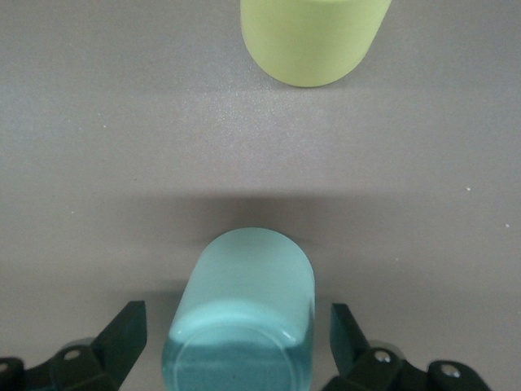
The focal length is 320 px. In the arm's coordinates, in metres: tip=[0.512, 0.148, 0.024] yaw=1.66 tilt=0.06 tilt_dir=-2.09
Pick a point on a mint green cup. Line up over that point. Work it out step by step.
Mint green cup: at (245, 318)
Spot straight below the gripper: (241, 311)
Error right in the image ≈ 0.007 m
Error up in the image ≈ 0.021 m, ignoring height (the point only appears below the landing spot because of the viewpoint)
Image right, in the arm's axes = (cos(yaw), sin(yaw)) = (cos(1.66), sin(1.66)) = (-0.089, 0.996)
Image up, in the arm's axes = (-sin(yaw), cos(yaw)) = (-0.996, -0.089)
Move = error right · image right + error up · image up = 0.007 · (-0.089, 0.996) + 0.021 · (-0.996, -0.089) = (-0.022, 0.005) m
Goal = tip + move = (0.512, 0.148) + (-0.022, 0.005) = (0.490, 0.153) m
Distance to move = √((-0.022)² + 0.005²) = 0.023 m
Lined up already (within 0.02 m)? 0.023 ≥ 0.02, so no
